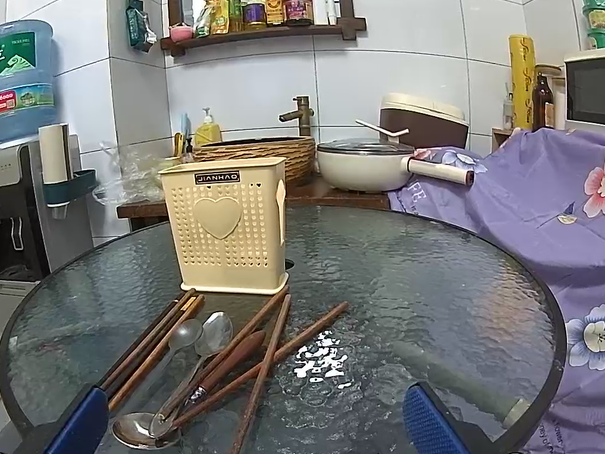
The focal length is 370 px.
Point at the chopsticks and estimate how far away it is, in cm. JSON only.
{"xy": [263, 365], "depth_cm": 30.5}
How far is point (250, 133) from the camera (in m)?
1.342
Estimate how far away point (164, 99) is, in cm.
131.4
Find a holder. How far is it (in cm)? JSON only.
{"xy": [227, 228], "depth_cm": 42.0}
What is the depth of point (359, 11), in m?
1.052
